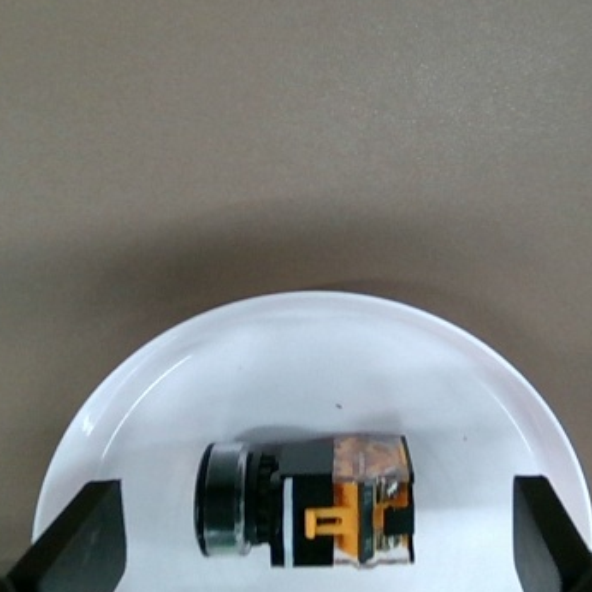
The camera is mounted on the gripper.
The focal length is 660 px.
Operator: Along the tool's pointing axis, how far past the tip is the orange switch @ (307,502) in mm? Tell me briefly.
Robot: 34 mm along the approach axis.
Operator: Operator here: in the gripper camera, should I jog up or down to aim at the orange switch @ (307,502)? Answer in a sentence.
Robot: Nudge it down.
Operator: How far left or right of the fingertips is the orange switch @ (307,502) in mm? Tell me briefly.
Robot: Just about 5 mm left.
